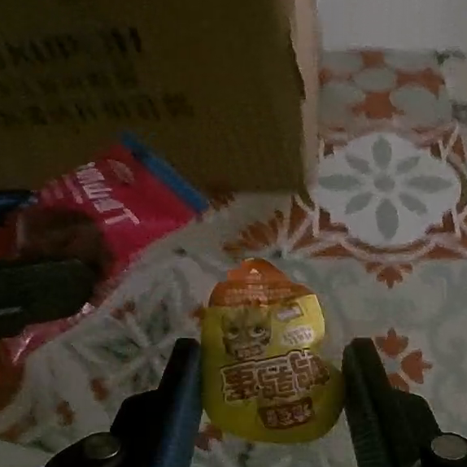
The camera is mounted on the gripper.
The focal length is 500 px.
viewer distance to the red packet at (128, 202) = 0.13 meters
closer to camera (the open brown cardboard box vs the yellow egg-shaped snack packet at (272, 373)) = the yellow egg-shaped snack packet
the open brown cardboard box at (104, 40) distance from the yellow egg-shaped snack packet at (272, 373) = 0.15 meters
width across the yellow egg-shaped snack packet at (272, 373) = 0.03 meters
